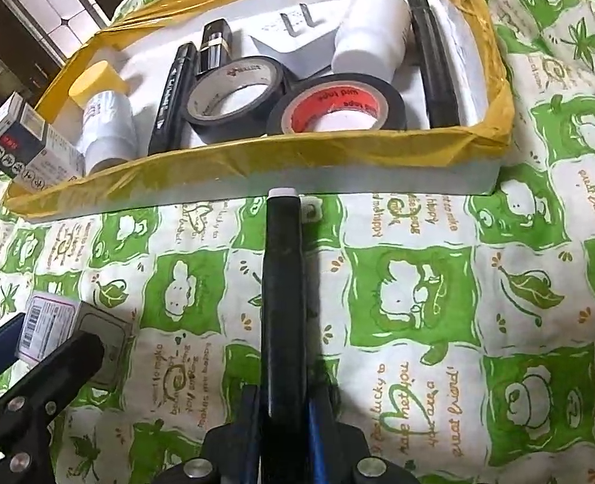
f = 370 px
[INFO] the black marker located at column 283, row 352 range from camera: 110 mm
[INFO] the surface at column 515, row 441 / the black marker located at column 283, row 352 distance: 83 mm
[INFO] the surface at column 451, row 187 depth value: 134 mm
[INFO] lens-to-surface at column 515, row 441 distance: 90 mm
